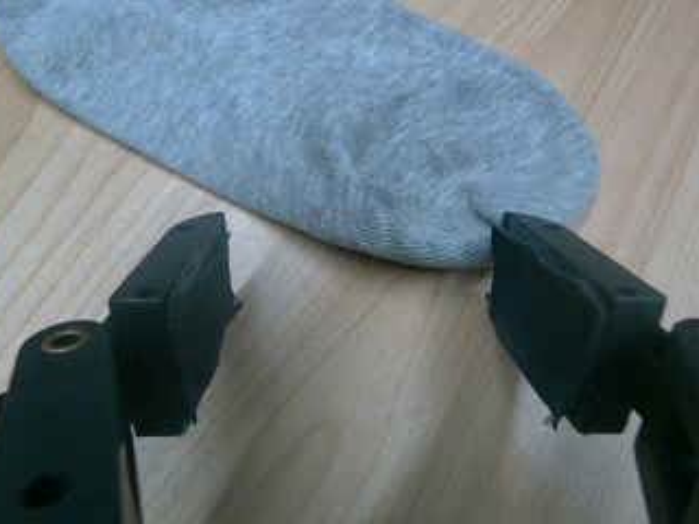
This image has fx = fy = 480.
### Compute the depth of point <265, 199> in camera coordinates.
Options: 0.560 m | 0.116 m | 0.196 m | 0.331 m
0.116 m

### Estimate the camera's range to point <527, 326>.
Options: 0.173 m | 0.084 m
0.084 m

### I want to know how far point <280, 81> is from point <184, 186>.
Options: 0.026 m | 0.041 m
0.041 m

### What depth would a depth sensor at the camera report for point <444, 208>?
Options: 0.419 m | 0.212 m | 0.107 m
0.107 m

### Does the gap between the lens and point <577, 42> exceed 0.2 m?
Options: No | Yes
No

### From the camera, how far is point <184, 186>?
Options: 0.119 m | 0.072 m | 0.043 m | 0.026 m
0.119 m

### ok so point <468, 215> and point <280, 81>, which one is further away from the camera in this shot
Options: point <280, 81> | point <468, 215>
point <280, 81>

